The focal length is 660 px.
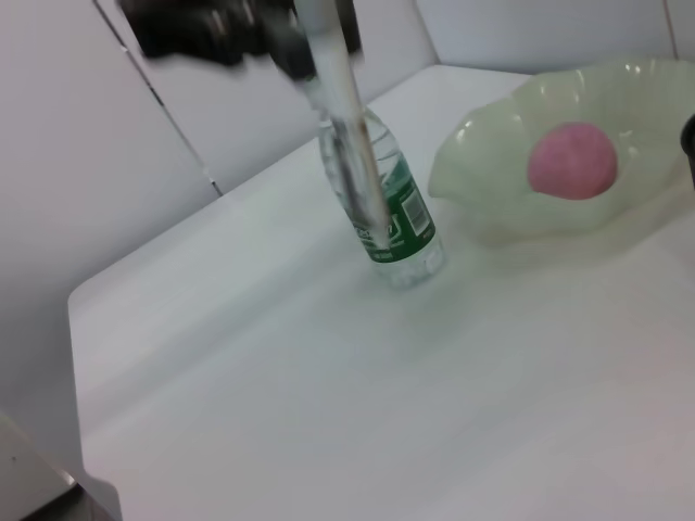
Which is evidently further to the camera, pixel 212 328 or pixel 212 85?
pixel 212 85

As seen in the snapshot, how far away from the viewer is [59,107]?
2.636 ft

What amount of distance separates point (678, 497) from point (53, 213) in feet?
2.53

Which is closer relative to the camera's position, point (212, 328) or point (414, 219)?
point (414, 219)

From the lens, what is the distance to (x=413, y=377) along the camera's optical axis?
440 mm

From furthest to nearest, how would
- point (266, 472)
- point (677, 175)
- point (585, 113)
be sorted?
point (585, 113) → point (677, 175) → point (266, 472)

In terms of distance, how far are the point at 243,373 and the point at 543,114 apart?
34.8 centimetres

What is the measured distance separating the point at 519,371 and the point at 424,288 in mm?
132

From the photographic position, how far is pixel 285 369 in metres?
0.51

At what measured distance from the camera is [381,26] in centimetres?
91.5

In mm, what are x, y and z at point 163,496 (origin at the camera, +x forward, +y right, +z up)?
(453, -131, -160)

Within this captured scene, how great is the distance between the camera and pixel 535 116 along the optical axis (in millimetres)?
597

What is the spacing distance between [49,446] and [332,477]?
2.326ft

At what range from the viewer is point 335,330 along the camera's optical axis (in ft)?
1.72

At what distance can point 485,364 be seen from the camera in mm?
420

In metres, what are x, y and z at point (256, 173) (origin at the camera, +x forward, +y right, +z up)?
(0.933, -0.139, 0.127)

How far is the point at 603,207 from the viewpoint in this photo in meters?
0.45

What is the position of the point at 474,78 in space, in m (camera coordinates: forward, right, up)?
(0.841, 0.152, 0.234)

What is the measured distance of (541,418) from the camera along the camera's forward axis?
0.37 m

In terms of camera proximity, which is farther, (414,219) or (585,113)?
(585,113)

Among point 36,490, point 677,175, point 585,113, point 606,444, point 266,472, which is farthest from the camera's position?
point 36,490

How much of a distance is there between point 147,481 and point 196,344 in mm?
151

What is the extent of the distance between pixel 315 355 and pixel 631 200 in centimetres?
25.7
